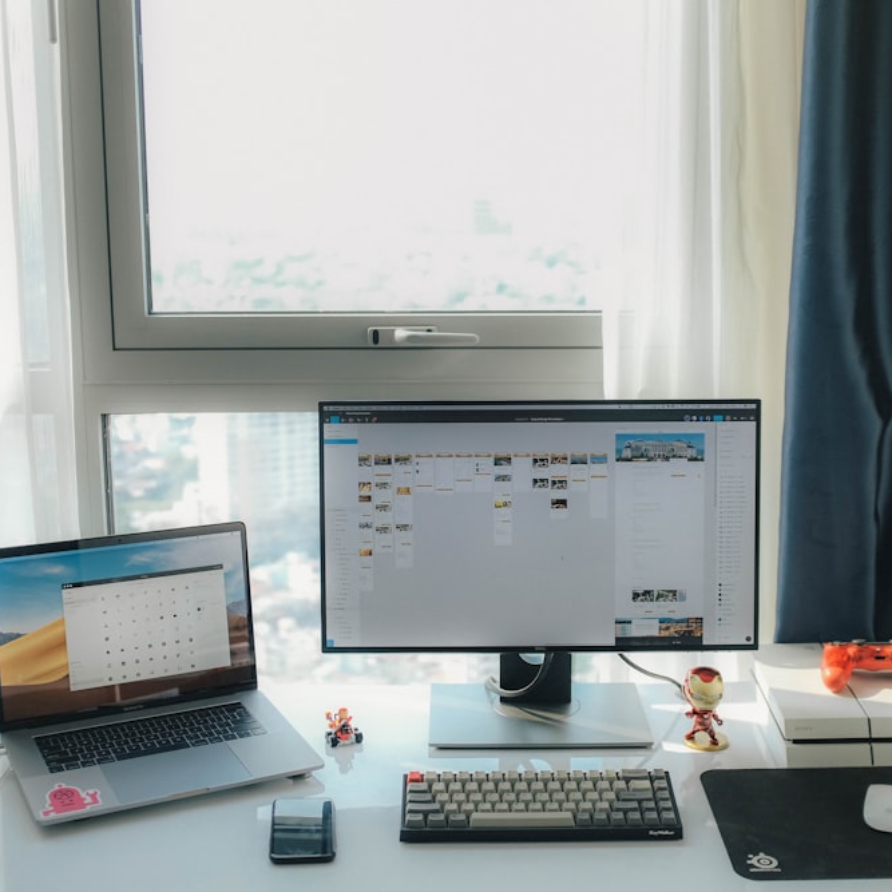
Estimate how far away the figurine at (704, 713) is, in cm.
141.9
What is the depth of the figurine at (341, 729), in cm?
144.8
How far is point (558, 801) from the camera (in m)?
1.232
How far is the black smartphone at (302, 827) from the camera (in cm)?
120.1
